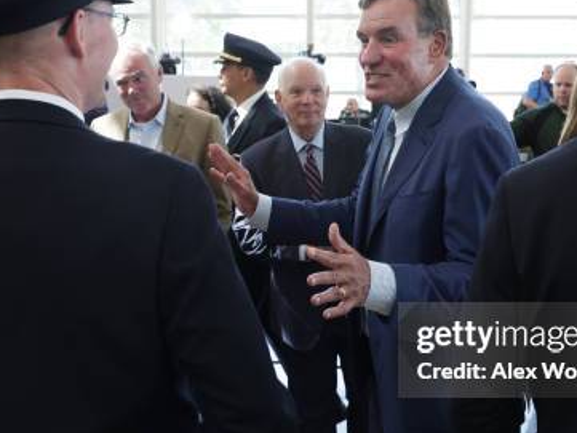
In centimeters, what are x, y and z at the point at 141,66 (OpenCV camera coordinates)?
(-67, -69, 385)

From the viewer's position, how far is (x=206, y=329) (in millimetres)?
1176

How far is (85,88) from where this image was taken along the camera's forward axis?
1254 mm

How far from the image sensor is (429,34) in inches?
87.4

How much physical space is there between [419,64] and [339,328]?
144 centimetres

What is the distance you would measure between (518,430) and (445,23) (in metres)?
1.22

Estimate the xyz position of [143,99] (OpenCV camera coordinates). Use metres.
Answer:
(-0.67, -0.54, 3.86)

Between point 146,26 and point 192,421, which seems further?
point 146,26

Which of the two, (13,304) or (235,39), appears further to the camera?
(235,39)

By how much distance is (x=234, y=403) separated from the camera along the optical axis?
120 centimetres

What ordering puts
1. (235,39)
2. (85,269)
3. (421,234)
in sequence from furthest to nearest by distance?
(235,39) → (421,234) → (85,269)

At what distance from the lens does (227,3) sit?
13522 mm

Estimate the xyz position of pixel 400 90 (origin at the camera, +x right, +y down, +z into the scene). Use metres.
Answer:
(0.29, -0.33, 2.18)

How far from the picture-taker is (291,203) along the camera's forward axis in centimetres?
256

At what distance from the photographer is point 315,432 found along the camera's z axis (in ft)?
11.1

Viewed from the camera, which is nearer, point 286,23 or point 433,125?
point 433,125

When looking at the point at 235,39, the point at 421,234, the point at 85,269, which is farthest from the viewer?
the point at 235,39

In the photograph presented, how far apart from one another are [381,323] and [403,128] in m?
0.53

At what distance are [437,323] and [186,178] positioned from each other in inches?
31.7

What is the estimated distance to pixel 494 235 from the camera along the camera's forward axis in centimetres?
127

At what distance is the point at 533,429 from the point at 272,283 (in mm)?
1194

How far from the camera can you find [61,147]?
1.18m

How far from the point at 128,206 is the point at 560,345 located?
68 centimetres
